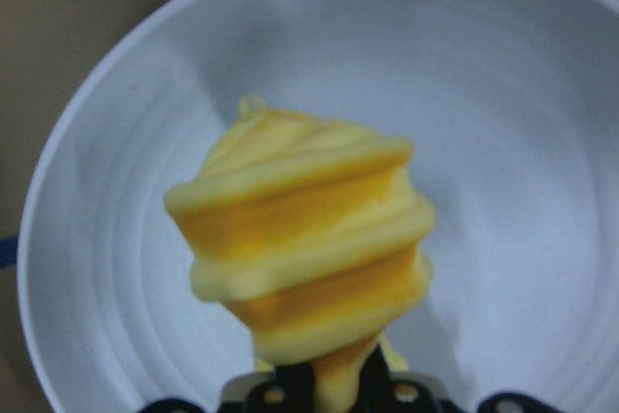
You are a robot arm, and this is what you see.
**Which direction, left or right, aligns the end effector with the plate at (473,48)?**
Right.

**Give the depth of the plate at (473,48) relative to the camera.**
15.5 cm.

